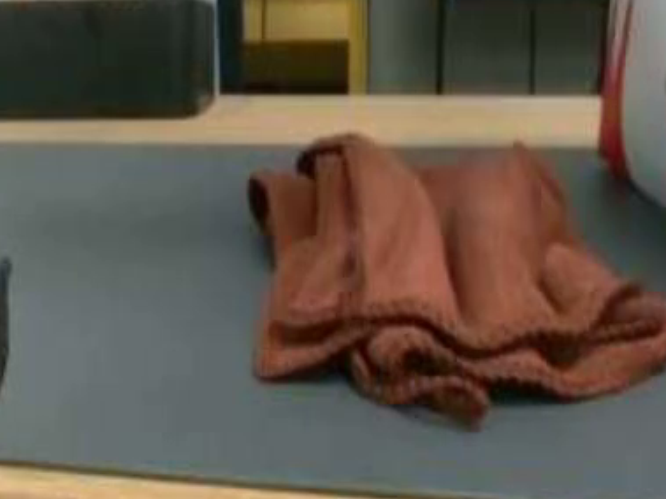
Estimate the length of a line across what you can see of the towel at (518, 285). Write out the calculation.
Physical size ~ 12.8 cm
Opposite edges: (275, 272), (649, 293)
Apparent size = sqrt((649 - 275)**2 + (293 - 272)**2) = 375 px
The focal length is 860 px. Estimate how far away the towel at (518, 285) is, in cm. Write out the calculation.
Distance from the camera = focal length * physical size / apparent size = 860 * 12.8 / 375 = 29.4 cm
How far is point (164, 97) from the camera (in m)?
0.76
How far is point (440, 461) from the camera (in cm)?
22.0
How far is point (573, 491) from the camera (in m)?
0.21
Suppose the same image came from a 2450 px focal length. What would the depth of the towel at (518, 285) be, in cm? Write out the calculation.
Distance from the camera = focal length * physical size / apparent size = 2450 * 12.8 / 375 = 83.6 cm
